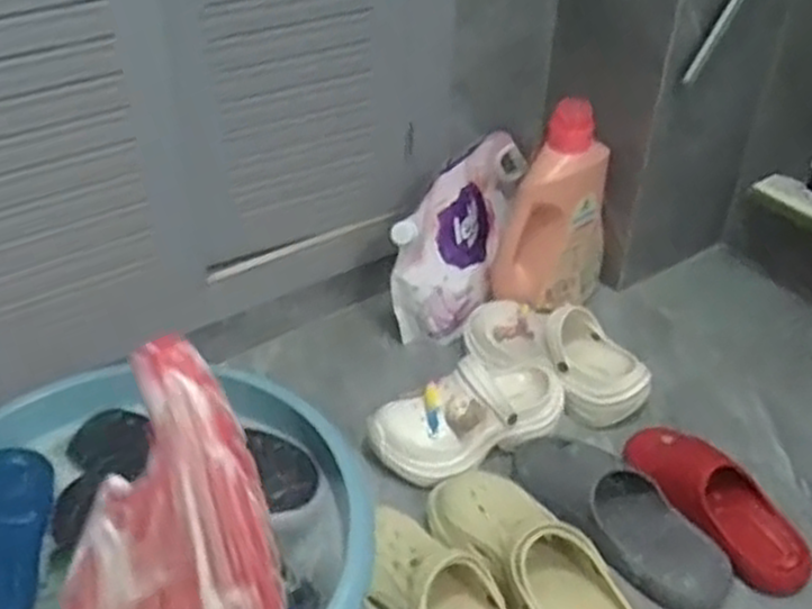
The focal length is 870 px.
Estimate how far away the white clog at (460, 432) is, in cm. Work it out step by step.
Endpoints: (375, 455), (554, 372)
Actual size: about 24.3 cm
Size in the image = sqrt((554 - 375)^2 + (455 - 372)^2) = 197 px
Distance from the camera = focal length * actual size / size in the image = 870 * 24.3 / 197 = 107.3 cm
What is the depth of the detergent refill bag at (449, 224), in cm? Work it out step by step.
Endpoints: (499, 129), (434, 342)
Actual size: about 32.1 cm
Size in the image = sqrt((499 - 434)^2 + (342 - 129)^2) = 223 px
Distance from the camera = focal length * actual size / size in the image = 870 * 32.1 / 223 = 125.2 cm
